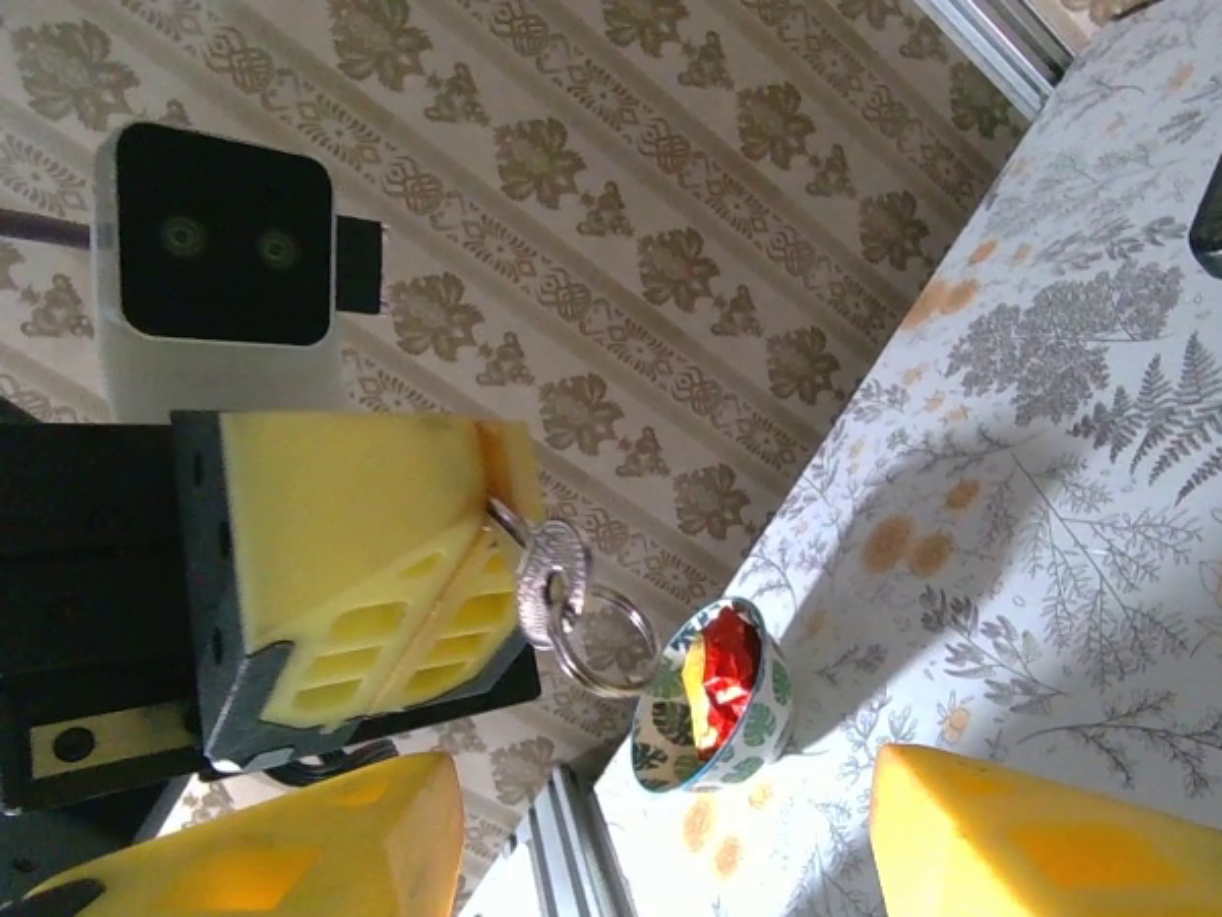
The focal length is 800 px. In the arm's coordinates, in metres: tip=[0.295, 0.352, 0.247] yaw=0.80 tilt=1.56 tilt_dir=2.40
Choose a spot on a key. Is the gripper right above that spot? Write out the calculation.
Key: pixel (543, 576)
Going straight down, the gripper lands: below the image
Error right in the image: about 0.007 m
Error up in the image: about 0.014 m
Image right, in the arm's axes = (cos(yaw), sin(yaw)) = (cos(0.80), sin(0.80)) = (0.697, 0.717)
Image up, in the arm's axes = (-sin(yaw), cos(yaw)) = (-0.717, 0.697)
Move = error right * image right + error up * image up = 0.007 * (0.697, 0.717) + 0.014 * (-0.717, 0.697) = (-0.005, 0.015) m
New position = tip + move = (0.295, 0.352) + (-0.005, 0.015) = (0.290, 0.367) m
Distance to move = sqrt((-0.005)^2 + 0.015^2) = 0.016 m
Lined up (within 0.02 m)? 0.016 < 0.02, so yes
